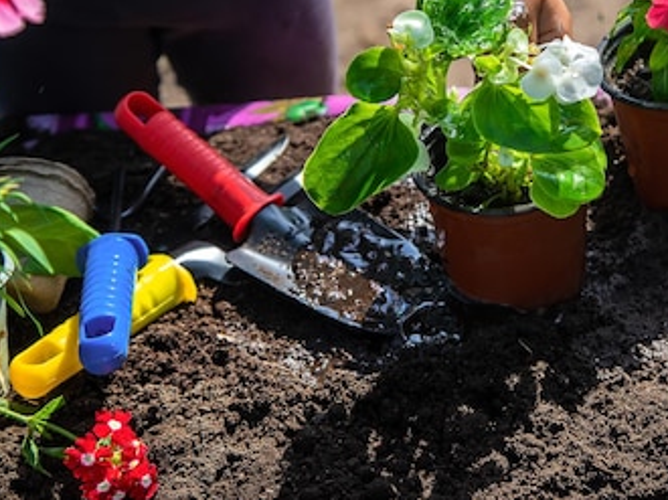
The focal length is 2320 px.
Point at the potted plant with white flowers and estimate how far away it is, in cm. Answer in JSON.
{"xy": [476, 134], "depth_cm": 136.8}
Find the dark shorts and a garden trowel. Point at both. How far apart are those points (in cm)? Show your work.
Dark shorts: at (175, 21), depth ≈ 165.6 cm
Garden trowel: at (294, 233), depth ≈ 148.5 cm
Difference across the image ≈ 17.3 cm
Depth difference = 165.6 − 148.5 = 17.1 cm
Straight-line distance = √(difference across the image² + depth difference²) = √(17.3² + 17.1²) = 24.3 cm
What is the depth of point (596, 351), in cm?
143.0
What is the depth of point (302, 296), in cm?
145.3
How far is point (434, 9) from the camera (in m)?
1.363
